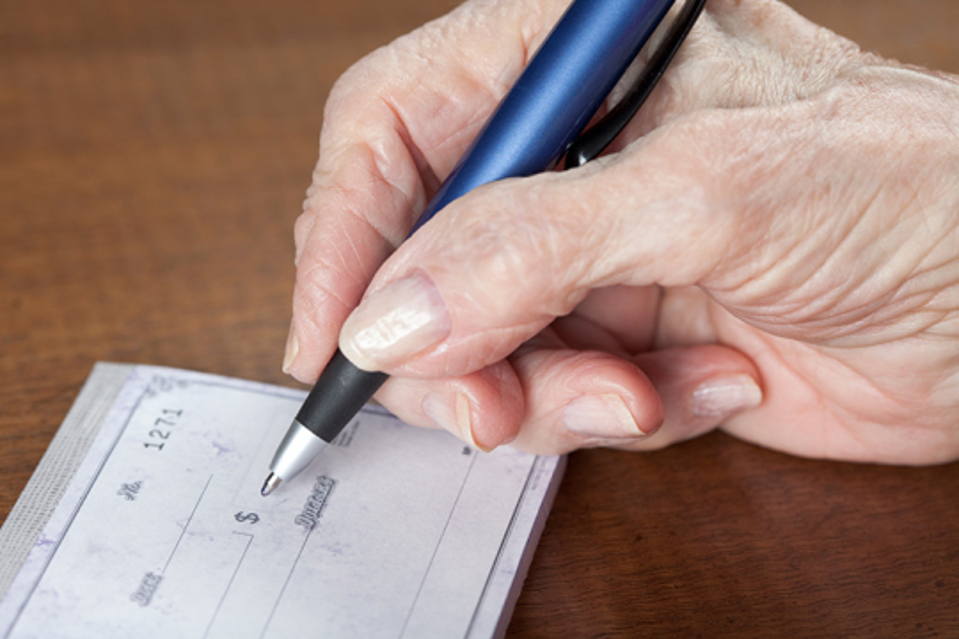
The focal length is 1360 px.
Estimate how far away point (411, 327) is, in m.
0.194
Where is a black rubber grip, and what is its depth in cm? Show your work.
Pixel: (338, 396)
Opposite edges: (309, 428), (361, 370)
Size in pixels = sqrt((361 - 309)^2 + (428 - 370)^2) = 78 px
Actual size: about 1.2 cm
Depth = focal length * actual size / size in pixels = 1360 * 1.2 / 78 = 20.9 cm
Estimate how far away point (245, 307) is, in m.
0.255
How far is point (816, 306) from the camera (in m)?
0.207
